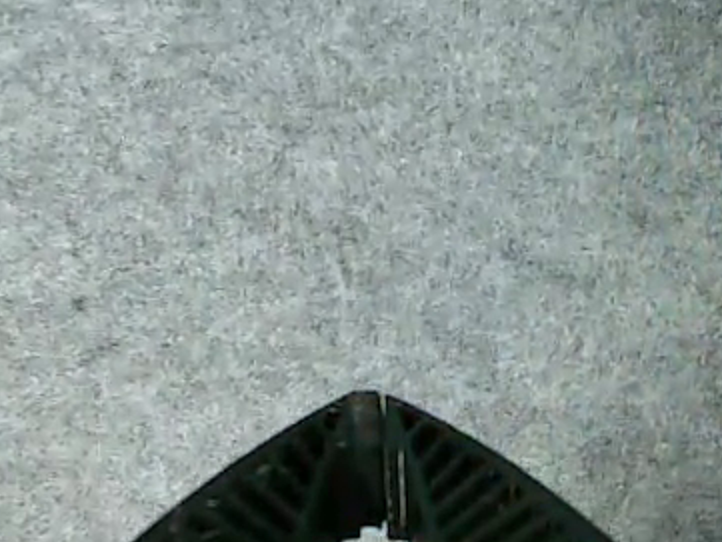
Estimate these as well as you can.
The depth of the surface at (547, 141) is 24 centimetres.
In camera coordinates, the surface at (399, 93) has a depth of 24 centimetres.
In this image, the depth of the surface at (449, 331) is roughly 25 centimetres.
